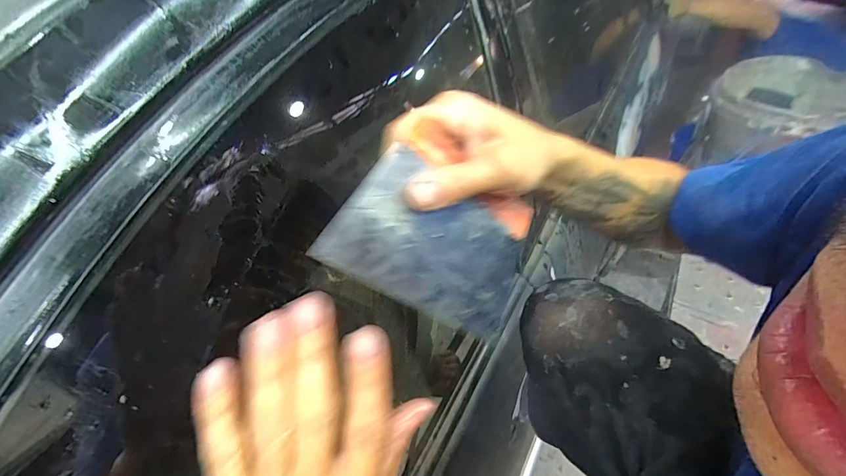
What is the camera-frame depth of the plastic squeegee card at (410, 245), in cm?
25.0
